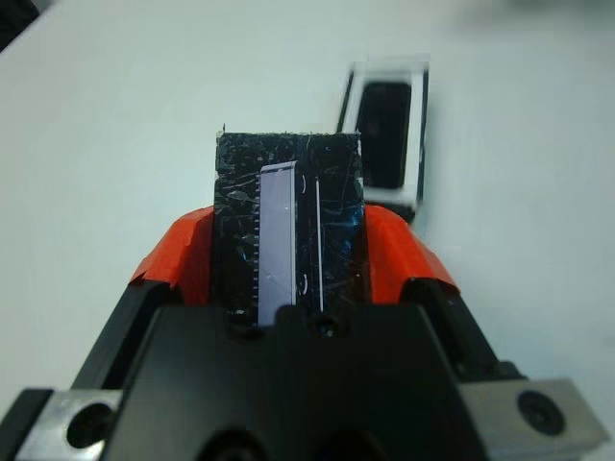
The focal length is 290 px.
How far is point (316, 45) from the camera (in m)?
0.228
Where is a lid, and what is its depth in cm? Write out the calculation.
Location: (285, 215)
Endpoints: (214, 228), (364, 228)
Apparent span = 364 - 214 = 150 px
Physical span ≈ 5.5 cm
Depth = focal length × physical span / apparent span = 290 × 5.5 / 150 = 10.6 cm
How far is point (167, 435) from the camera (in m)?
0.041
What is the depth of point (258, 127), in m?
0.201
